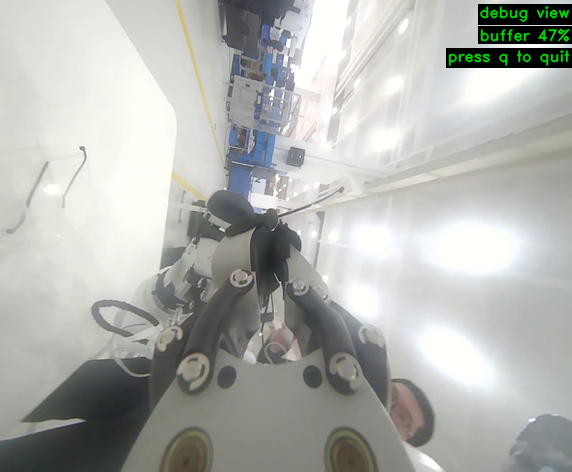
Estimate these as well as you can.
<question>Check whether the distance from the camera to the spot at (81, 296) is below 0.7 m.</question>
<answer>yep</answer>
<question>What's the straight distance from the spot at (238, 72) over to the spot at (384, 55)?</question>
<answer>Roughly 3.51 m.</answer>
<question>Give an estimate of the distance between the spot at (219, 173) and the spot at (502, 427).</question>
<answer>roughly 6.04 m</answer>
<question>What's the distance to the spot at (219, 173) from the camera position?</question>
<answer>The depth is 4.82 m.</answer>
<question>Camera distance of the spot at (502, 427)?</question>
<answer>That's 2.32 m.</answer>
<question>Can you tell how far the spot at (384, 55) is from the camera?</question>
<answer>It's about 4.75 m away.</answer>
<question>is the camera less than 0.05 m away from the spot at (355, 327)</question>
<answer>nope</answer>
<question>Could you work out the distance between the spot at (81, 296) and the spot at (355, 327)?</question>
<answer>Estimated: 0.45 m.</answer>
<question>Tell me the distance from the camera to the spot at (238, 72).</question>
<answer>Somewhere near 4.45 m.</answer>
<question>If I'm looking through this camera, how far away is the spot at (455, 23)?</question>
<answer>About 3.38 m from the camera.</answer>
